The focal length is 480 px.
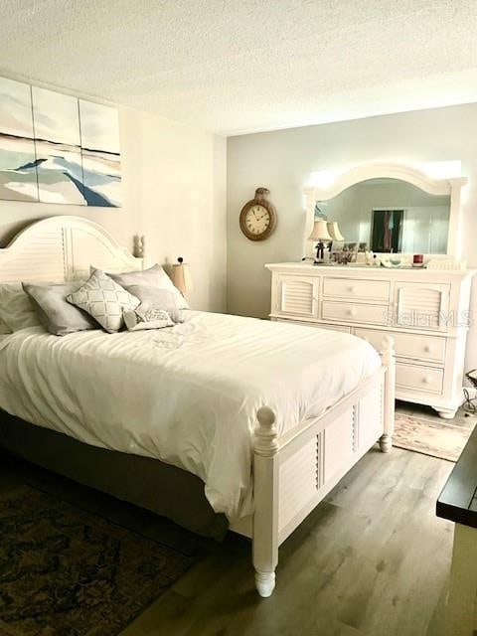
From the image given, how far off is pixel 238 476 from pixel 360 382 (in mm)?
1126

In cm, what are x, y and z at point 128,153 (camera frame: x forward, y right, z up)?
(404, -92, 137)

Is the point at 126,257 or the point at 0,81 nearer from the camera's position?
the point at 0,81

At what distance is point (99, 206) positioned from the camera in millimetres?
3809

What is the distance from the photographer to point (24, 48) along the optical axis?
275 centimetres

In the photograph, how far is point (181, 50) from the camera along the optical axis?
2.71m

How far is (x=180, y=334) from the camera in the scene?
2920mm

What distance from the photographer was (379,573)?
2018 millimetres

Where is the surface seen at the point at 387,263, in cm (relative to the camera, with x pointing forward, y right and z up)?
(401, 123, 45)

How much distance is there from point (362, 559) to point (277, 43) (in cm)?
258

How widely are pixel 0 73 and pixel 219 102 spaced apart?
1.53m

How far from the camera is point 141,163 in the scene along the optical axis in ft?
13.7

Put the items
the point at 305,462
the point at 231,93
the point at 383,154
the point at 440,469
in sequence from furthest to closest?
the point at 383,154, the point at 231,93, the point at 440,469, the point at 305,462

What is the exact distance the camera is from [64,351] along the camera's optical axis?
258 centimetres

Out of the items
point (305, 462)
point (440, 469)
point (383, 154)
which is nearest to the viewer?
point (305, 462)

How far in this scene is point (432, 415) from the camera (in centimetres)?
376

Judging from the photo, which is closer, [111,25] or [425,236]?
[111,25]

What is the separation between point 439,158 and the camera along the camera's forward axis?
391cm

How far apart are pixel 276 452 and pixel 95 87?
2.95 m

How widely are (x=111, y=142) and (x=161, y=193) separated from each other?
26.6 inches

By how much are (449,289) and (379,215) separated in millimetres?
981

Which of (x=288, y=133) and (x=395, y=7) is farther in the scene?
(x=288, y=133)

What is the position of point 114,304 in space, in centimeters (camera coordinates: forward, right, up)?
(302, -77, 8)
